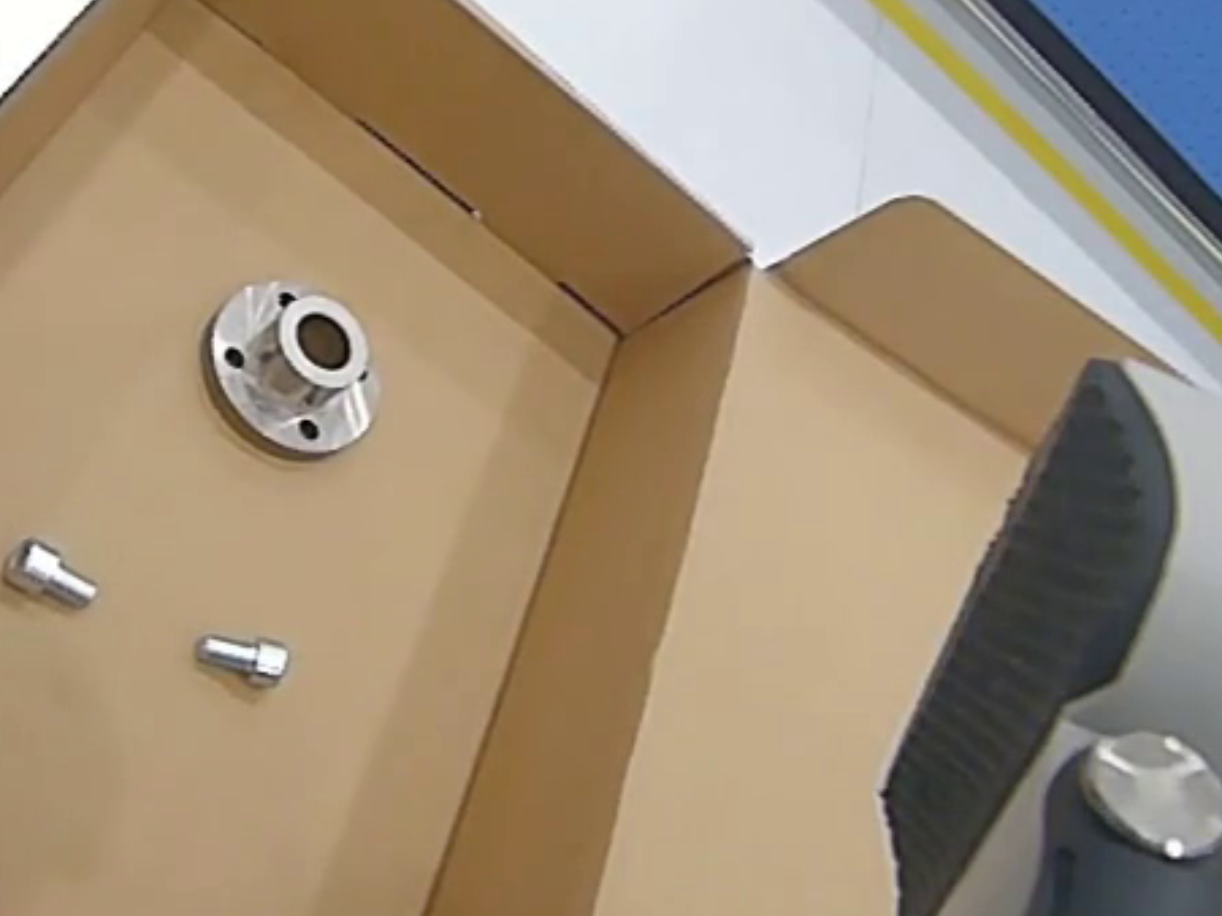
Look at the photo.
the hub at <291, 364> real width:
0.05 m
